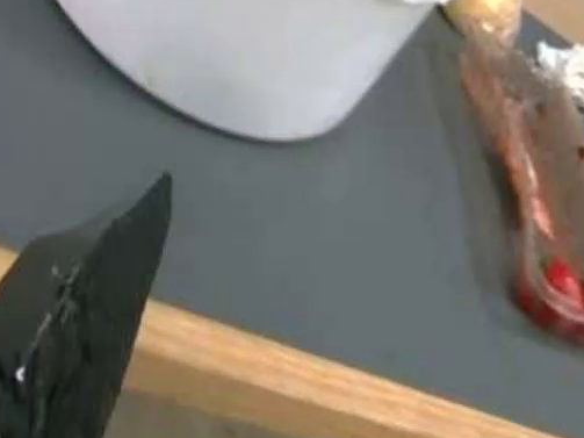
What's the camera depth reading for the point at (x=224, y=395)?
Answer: 218 millimeters
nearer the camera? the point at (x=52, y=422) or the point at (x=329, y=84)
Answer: The point at (x=52, y=422)
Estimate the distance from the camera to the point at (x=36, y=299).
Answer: 88 millimeters
